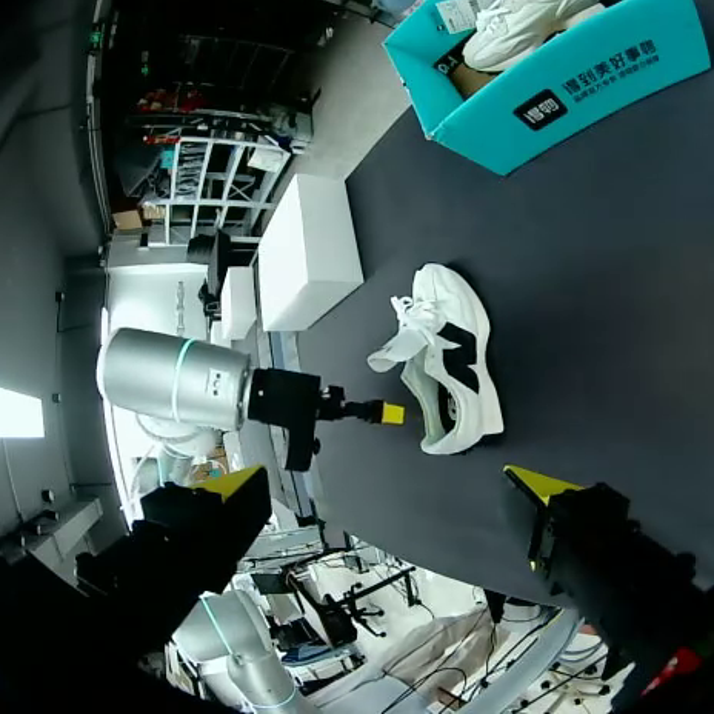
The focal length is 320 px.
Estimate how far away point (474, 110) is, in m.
0.273
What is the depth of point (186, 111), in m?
2.094
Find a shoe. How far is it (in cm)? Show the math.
Location: (445, 322)
Endpoints: (402, 297), (490, 436)
Size in pixels = sqrt((490 - 402)^2 + (436 - 297)^2) = 165 px
Physical size ≈ 25.0 cm
Depth = focal length * physical size / size in pixels = 320 * 25.0 / 165 = 48.5 cm
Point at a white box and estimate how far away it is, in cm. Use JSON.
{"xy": [308, 253], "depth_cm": 65.1}
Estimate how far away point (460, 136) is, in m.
0.316
